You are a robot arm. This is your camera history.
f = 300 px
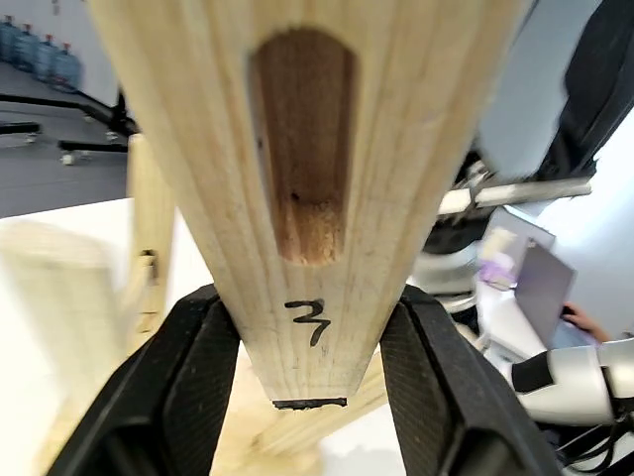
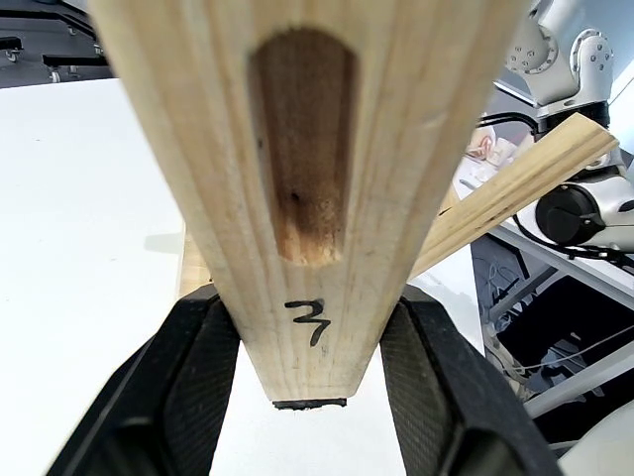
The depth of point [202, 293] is 3 inches.
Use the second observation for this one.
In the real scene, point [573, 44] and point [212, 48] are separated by 15 inches, point to point.
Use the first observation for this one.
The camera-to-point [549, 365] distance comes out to 11 inches.
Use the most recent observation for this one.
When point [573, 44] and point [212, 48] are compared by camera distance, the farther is point [573, 44].
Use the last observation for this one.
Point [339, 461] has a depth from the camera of 9 inches.
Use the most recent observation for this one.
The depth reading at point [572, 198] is 11 inches.
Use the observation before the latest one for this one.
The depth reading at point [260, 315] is 3 inches.
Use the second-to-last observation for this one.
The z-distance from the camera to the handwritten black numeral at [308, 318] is 3 inches.
